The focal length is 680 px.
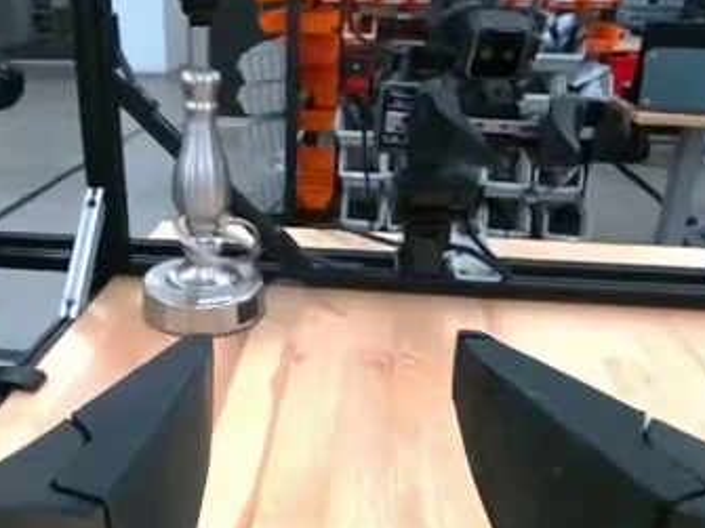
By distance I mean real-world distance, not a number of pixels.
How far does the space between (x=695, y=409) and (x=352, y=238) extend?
42.7 centimetres

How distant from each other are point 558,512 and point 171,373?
1.88 inches

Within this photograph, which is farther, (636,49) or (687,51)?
(636,49)

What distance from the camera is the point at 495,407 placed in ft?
0.30

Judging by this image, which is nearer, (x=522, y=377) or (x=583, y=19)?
(x=522, y=377)

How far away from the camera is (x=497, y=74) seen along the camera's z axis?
1.847 ft

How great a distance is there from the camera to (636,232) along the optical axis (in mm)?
2997

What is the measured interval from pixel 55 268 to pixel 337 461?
17.62 inches

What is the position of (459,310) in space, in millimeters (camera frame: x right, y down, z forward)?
(107, 47, 719)

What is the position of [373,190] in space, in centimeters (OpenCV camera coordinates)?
(6.4, -25.4, 236.1)

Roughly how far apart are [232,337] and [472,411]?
0.56 meters

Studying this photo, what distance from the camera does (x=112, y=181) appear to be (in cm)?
71.2

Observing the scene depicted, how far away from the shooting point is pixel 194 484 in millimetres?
88

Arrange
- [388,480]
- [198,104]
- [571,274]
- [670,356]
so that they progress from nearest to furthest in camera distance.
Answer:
[388,480]
[198,104]
[670,356]
[571,274]

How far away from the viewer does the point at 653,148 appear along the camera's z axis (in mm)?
3792

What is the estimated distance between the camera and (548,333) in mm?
688

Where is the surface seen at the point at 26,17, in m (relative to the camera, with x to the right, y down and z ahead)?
(-2.670, -2.018, 5.191)

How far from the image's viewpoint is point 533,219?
92.51 inches

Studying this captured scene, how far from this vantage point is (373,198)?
2394 mm

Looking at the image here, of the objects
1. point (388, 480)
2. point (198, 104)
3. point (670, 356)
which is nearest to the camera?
point (388, 480)

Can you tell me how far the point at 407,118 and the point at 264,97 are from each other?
224.7cm

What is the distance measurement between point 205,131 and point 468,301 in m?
0.33
